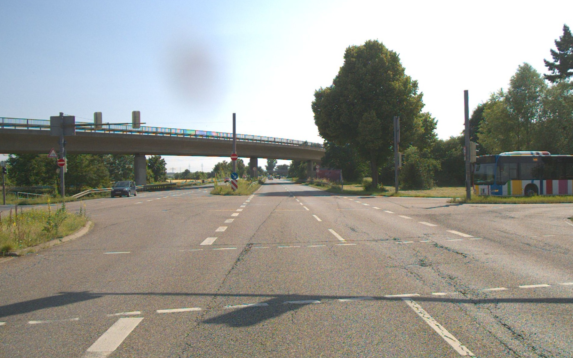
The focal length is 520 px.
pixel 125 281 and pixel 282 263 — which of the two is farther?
pixel 282 263

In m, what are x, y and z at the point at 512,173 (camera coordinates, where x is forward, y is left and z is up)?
(34.23, -14.98, 0.35)

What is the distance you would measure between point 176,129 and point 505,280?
66.5 meters

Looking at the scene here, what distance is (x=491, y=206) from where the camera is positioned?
25.5 meters

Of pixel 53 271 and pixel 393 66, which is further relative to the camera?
pixel 393 66

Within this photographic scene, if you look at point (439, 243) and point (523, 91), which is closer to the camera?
point (439, 243)

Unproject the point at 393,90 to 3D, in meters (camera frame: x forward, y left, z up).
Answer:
(50.40, -10.41, 8.26)

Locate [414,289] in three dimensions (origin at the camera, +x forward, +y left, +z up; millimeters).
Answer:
(7048, -1743, -1440)

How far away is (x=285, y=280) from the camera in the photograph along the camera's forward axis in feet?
25.0

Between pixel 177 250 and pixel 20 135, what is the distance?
49.9 metres

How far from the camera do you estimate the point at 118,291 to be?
273 inches

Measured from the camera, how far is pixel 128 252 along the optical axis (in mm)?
10465

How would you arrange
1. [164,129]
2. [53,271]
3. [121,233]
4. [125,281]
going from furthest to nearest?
[164,129]
[121,233]
[53,271]
[125,281]

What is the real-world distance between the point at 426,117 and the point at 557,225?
37.4 meters

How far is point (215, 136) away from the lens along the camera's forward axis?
78.5 meters

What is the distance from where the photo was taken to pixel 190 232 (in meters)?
14.3

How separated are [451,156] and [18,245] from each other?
242ft

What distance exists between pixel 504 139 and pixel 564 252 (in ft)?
126

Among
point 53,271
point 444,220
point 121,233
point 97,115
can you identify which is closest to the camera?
point 53,271

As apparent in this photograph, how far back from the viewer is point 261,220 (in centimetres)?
1804

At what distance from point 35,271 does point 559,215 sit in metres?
18.9

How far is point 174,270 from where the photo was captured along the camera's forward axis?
27.8 feet

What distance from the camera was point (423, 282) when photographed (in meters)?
7.64
